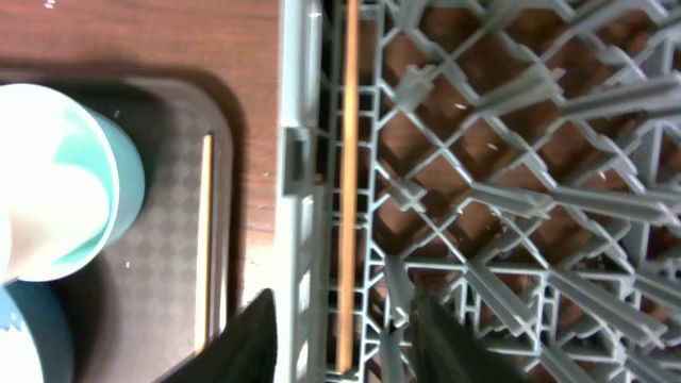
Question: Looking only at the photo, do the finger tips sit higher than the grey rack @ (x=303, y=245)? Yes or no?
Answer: no

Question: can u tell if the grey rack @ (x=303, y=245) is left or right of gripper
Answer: left

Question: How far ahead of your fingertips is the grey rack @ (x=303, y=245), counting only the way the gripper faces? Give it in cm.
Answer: approximately 7 cm

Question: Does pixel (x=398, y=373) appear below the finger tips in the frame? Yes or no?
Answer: yes

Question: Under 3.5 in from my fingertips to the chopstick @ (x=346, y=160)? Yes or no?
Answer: no

